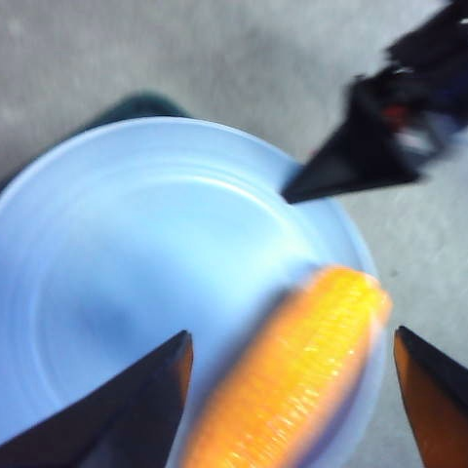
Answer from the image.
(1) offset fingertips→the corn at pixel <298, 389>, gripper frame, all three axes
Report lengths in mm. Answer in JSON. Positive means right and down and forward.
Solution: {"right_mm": 1, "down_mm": 81, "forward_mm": 78}
